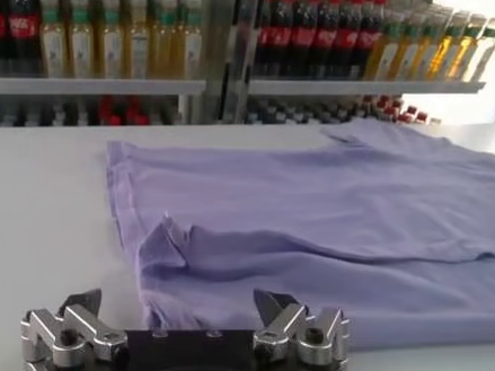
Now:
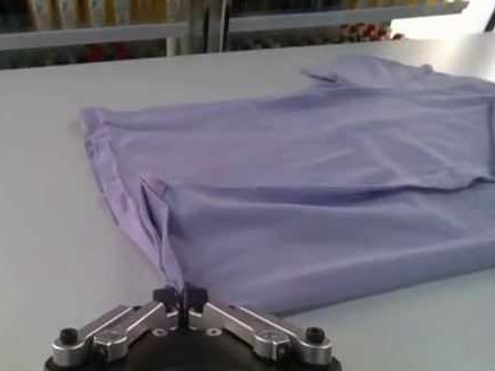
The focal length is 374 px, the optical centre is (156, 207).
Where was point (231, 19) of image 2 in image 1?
[251, 81]
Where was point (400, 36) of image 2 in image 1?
[414, 109]
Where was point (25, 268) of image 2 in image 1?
out of view
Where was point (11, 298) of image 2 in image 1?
out of view
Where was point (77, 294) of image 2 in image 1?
out of view
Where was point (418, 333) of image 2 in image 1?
out of view
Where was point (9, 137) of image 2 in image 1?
[3, 217]
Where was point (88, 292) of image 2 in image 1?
out of view
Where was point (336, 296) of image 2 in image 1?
out of view
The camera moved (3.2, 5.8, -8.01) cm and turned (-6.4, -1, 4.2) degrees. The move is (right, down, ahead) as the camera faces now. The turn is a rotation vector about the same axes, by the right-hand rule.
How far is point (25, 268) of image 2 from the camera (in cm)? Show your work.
Match in image 1: out of view, so can't triangulate
Depth: about 26.0 cm
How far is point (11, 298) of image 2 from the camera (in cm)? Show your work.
Match in image 1: out of view, so can't triangulate
Depth: about 24.1 cm
